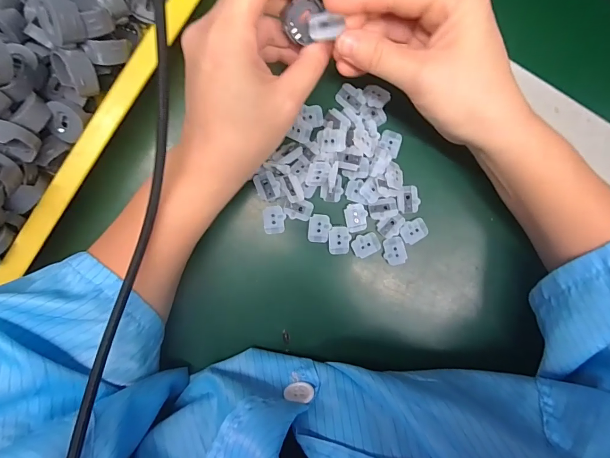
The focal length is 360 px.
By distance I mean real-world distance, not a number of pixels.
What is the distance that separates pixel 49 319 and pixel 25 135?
110 millimetres

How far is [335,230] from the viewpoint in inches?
10.94

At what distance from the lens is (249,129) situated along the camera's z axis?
20.4cm

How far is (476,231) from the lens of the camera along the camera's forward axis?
0.939ft

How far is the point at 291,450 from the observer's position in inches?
8.51

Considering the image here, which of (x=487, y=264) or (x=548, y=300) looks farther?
(x=487, y=264)

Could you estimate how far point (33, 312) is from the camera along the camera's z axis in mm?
201

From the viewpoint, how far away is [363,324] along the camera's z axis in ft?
0.935

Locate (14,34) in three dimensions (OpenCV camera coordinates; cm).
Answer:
(-18.0, -12.1, 23.3)

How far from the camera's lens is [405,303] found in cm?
28.5

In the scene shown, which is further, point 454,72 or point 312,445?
point 312,445

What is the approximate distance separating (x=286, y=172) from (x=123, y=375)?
16.9 centimetres

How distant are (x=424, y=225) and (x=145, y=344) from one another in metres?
0.217

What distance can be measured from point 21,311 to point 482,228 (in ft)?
1.021

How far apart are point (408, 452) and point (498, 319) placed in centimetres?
13.9

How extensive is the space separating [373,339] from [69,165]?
0.246m

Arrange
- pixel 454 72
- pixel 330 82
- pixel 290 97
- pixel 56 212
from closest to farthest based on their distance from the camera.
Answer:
pixel 454 72
pixel 290 97
pixel 56 212
pixel 330 82

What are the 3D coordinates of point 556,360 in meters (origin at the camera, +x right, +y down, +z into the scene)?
(0.173, 0.090, 0.239)

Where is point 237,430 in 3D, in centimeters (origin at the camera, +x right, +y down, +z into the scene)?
(-3.6, 10.9, 19.7)

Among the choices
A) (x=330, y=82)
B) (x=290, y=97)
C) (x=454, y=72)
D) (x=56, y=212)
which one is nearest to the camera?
(x=454, y=72)

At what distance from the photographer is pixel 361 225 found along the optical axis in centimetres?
28.0

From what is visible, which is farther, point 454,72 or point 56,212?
point 56,212

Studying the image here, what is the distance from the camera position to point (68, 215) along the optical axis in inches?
9.61
